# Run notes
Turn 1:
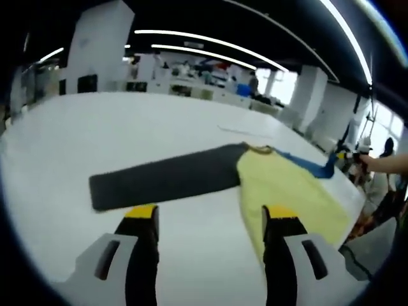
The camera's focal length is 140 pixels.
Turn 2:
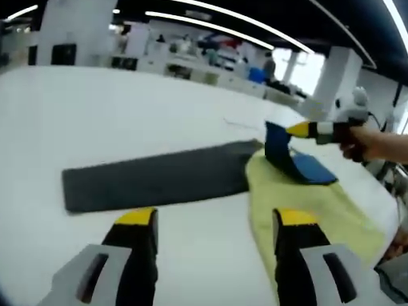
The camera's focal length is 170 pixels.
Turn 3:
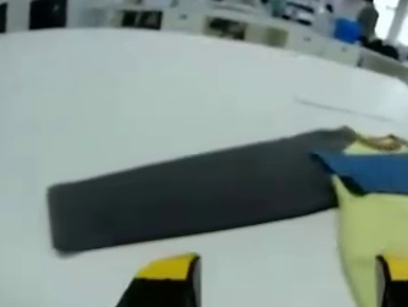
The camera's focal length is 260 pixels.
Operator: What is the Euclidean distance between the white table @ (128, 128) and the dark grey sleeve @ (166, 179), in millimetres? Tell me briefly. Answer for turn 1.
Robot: About 272 mm, straight-line.
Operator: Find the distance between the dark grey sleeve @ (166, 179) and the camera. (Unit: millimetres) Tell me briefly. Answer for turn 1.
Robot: Estimated at 255 mm.
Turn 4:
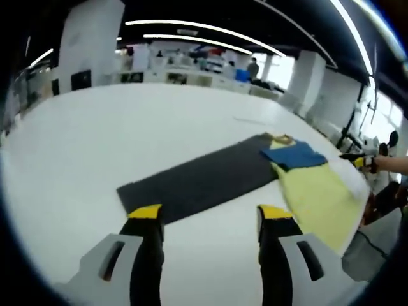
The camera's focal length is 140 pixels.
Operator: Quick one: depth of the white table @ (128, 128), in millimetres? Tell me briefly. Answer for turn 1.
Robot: Estimated at 397 mm.
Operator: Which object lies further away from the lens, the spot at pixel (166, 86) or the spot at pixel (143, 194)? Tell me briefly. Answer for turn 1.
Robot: The spot at pixel (166, 86) is further away.
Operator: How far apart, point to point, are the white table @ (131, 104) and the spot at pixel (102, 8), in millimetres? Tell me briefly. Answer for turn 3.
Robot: Roughly 2230 mm.
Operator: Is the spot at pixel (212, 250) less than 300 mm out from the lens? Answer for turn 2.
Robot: Yep.
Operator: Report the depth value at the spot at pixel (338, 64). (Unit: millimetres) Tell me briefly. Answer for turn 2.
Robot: About 2748 mm from the camera.
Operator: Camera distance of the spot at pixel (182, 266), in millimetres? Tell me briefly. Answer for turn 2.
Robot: 159 mm or so.
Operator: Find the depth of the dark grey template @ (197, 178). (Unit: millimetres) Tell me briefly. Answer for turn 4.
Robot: It's roughly 239 mm from the lens.
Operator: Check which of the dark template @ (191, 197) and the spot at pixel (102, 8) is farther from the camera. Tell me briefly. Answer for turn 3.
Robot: The more distant is the spot at pixel (102, 8).
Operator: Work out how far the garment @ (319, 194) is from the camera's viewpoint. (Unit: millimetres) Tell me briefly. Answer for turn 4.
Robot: Around 249 mm.
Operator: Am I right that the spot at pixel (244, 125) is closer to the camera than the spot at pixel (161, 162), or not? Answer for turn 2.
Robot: Nope.
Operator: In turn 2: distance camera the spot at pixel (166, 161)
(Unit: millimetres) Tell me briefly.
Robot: Its depth is about 308 mm.
